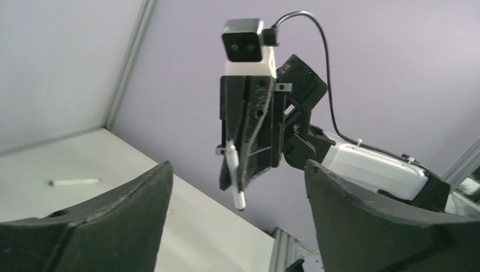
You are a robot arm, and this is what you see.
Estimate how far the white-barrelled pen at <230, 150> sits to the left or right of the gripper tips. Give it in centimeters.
left by 0.7cm
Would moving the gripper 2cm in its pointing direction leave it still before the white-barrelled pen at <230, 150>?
yep
